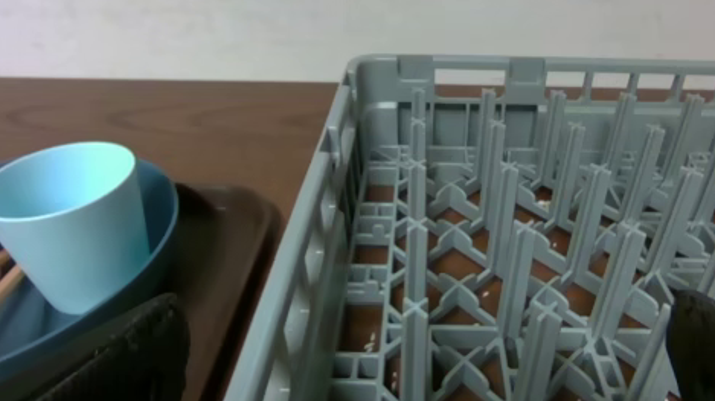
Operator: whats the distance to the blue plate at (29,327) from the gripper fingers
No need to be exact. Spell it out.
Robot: Thirty centimetres
